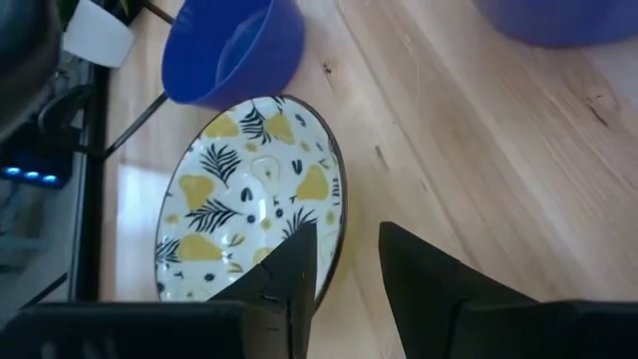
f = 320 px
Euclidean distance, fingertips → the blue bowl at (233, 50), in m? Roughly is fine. 0.23 meters
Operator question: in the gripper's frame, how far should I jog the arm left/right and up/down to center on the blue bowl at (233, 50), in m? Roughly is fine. 0.09 meters left, 0.07 meters up
